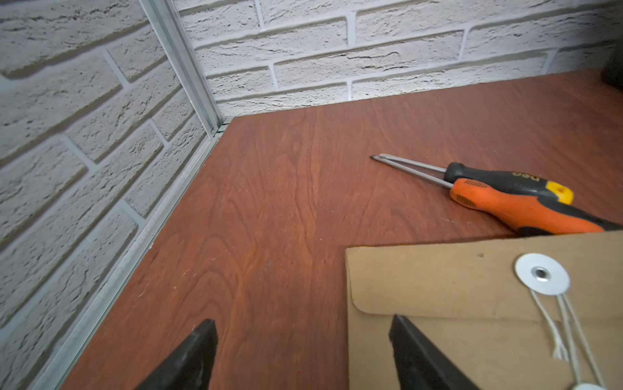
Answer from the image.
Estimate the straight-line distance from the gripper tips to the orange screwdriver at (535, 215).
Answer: 19.2 cm.
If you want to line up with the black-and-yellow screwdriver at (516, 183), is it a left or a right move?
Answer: Looks like right.
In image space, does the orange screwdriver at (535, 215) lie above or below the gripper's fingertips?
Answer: The orange screwdriver at (535, 215) appears above the gripper's fingertips in the image.
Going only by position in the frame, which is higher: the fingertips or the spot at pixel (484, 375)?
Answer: In the frame, the fingertips appear higher than the spot at pixel (484, 375).
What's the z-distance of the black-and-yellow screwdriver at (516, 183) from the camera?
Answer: About 18.5 cm.
